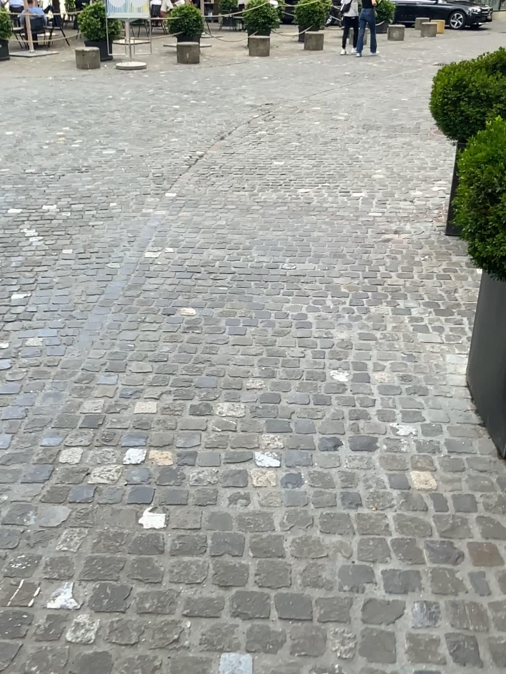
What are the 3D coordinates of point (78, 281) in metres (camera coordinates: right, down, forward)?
(-1.01, -0.32, 4.01)

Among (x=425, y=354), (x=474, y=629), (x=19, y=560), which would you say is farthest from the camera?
(x=425, y=354)

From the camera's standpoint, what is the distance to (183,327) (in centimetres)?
343

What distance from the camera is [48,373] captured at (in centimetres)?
299

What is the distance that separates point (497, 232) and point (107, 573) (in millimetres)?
1513

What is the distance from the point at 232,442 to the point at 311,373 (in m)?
0.62

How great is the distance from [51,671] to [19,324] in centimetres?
216

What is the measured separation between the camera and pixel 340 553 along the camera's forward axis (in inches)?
78.3

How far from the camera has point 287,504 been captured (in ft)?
7.22

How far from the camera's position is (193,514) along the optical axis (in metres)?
2.15

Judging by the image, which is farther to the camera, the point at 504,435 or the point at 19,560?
the point at 504,435

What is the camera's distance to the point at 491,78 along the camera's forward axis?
4328 mm

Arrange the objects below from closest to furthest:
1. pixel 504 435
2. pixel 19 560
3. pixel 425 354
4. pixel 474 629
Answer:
pixel 474 629, pixel 19 560, pixel 504 435, pixel 425 354

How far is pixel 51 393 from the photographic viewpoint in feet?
9.31

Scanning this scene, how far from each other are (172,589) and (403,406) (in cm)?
126

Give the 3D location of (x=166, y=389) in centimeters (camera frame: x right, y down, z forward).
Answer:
(-36, 22, 286)

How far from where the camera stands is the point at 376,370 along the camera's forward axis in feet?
9.89

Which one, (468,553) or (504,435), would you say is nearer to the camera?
(468,553)

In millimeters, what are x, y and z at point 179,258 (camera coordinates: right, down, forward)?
(-458, -489, 4344)

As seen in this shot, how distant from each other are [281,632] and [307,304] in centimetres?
218

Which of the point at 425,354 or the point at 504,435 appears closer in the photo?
the point at 504,435

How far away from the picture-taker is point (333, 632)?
68.1 inches

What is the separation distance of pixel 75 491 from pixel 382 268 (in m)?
2.49
